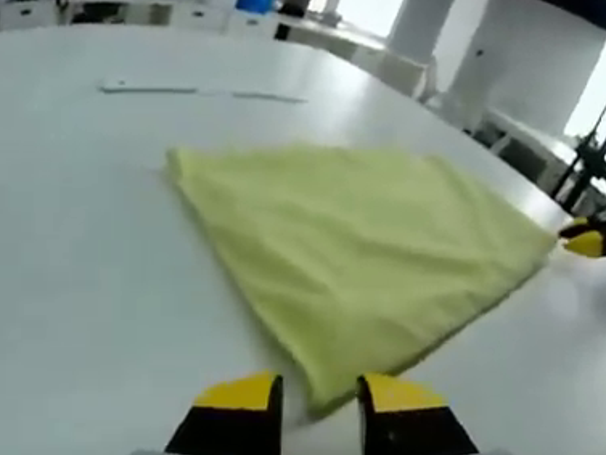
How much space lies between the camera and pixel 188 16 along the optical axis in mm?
1811

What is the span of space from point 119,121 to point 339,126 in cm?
27.3

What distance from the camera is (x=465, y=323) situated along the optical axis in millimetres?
201

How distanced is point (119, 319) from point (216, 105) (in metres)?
0.297

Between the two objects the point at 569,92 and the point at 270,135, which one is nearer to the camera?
the point at 270,135

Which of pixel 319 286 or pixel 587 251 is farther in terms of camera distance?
pixel 587 251

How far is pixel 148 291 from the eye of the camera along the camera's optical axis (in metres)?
0.155

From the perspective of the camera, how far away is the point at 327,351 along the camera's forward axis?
6.02 inches

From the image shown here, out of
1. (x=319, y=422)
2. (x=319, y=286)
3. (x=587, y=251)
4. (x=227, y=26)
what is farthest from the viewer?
(x=227, y=26)

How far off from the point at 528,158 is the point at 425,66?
1679 millimetres

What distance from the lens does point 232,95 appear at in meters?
0.414

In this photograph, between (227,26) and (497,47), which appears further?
(497,47)

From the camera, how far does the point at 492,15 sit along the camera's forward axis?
12.354 feet

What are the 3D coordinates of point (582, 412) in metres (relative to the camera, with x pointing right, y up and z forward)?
(0.199, -0.133, 0.155)

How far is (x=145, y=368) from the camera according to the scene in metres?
0.124

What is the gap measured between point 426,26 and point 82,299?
464.7 cm

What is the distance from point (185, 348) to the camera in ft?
0.455

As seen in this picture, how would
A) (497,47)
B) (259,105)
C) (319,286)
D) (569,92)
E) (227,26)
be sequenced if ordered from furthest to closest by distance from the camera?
(497,47) > (569,92) > (227,26) > (259,105) > (319,286)

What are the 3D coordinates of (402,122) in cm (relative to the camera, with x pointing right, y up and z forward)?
(17.4, 18.5, 56.4)

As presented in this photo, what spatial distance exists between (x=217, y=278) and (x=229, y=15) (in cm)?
233.7

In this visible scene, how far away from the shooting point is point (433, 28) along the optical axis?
11.604 feet

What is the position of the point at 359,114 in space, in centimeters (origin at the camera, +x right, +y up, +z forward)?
(8.7, 17.7, 51.1)

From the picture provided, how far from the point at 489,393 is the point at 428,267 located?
3.89 inches
